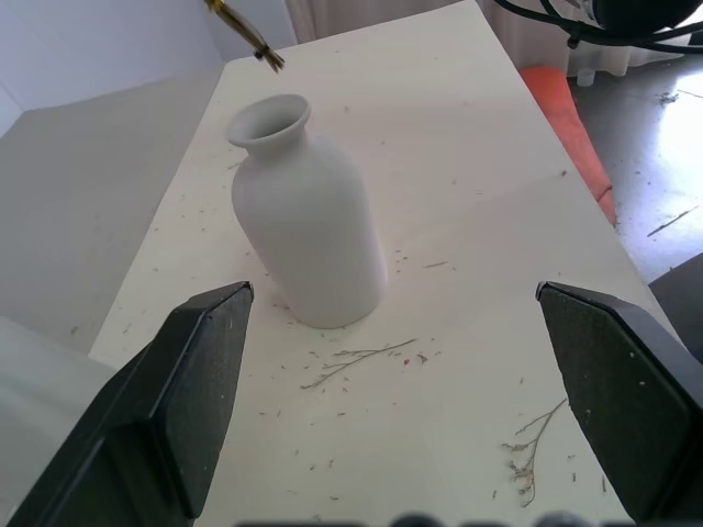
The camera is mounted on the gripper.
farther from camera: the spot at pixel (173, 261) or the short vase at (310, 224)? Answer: spot at pixel (173, 261)
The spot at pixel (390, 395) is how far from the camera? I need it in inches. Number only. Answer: 9.7
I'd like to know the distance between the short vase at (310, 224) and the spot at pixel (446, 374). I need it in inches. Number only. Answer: 4.5
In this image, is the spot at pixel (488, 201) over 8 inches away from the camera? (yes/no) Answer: Yes.
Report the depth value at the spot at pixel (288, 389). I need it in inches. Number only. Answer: 10.5
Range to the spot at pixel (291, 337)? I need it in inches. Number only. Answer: 11.5
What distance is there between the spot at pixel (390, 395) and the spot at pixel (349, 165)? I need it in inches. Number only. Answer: 5.2
